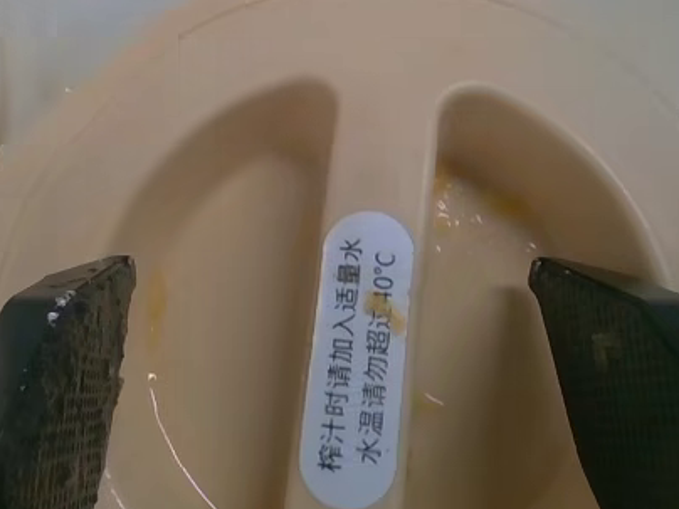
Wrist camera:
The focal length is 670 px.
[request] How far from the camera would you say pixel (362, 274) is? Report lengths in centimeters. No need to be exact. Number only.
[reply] 9
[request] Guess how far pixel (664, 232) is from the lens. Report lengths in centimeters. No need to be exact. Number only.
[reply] 9
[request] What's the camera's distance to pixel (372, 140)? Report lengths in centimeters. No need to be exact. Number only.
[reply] 9
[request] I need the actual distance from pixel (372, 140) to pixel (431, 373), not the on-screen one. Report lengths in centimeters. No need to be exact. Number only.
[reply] 4
